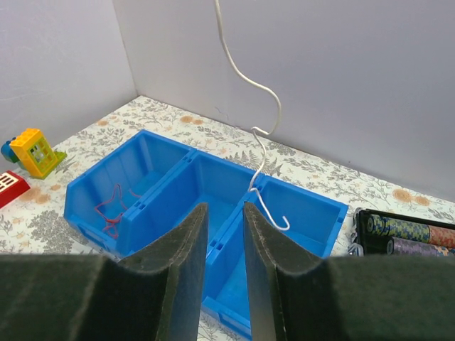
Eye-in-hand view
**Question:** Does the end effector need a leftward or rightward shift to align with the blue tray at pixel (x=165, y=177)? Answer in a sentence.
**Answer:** With the gripper as reference, the blue tray at pixel (x=165, y=177) sits to the left.

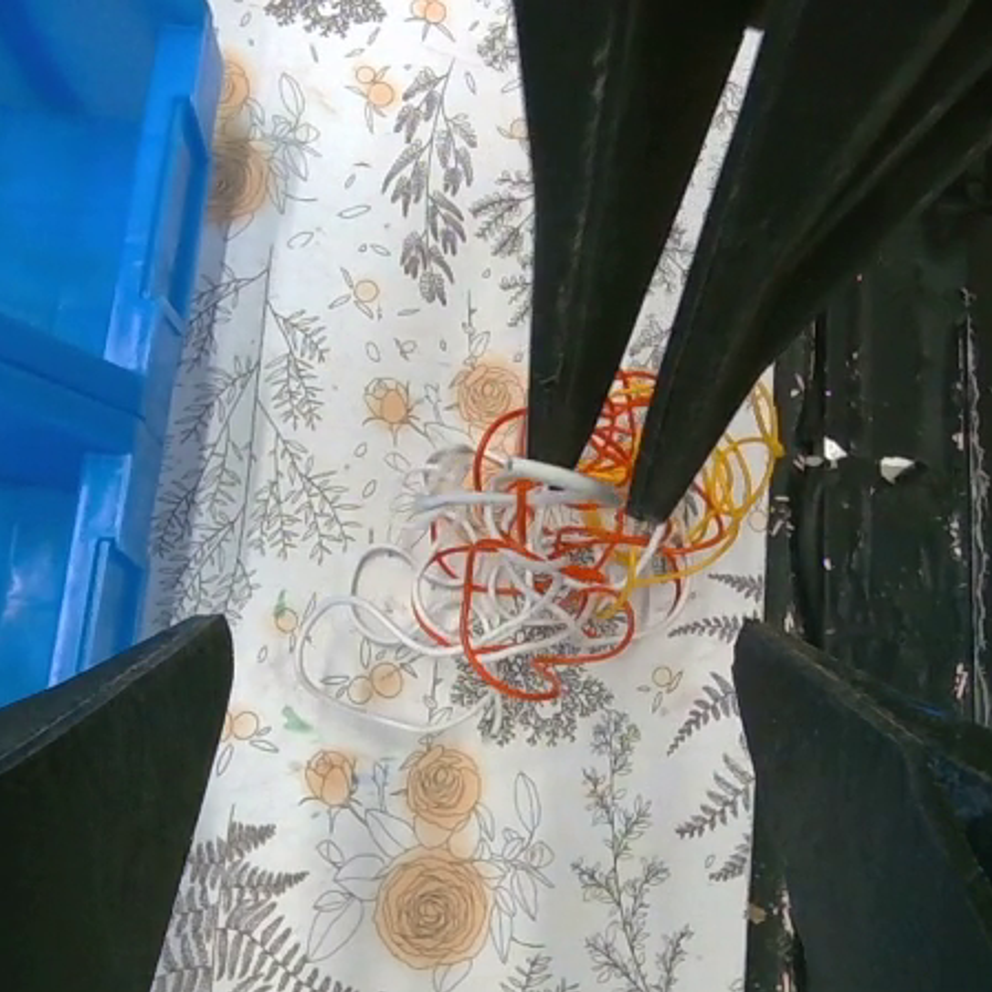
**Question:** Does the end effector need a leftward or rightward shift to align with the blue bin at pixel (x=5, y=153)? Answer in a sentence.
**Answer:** With the gripper as reference, the blue bin at pixel (x=5, y=153) sits to the left.

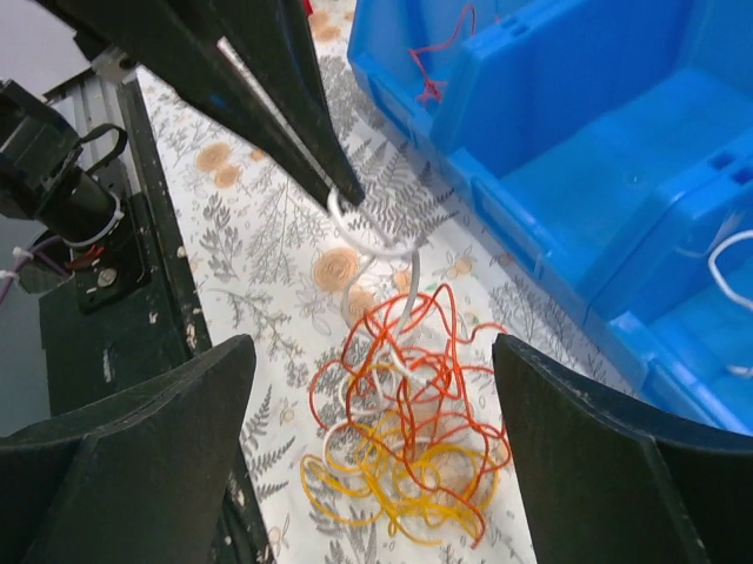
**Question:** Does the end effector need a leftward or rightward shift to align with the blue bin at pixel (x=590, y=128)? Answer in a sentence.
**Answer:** With the gripper as reference, the blue bin at pixel (x=590, y=128) sits to the right.

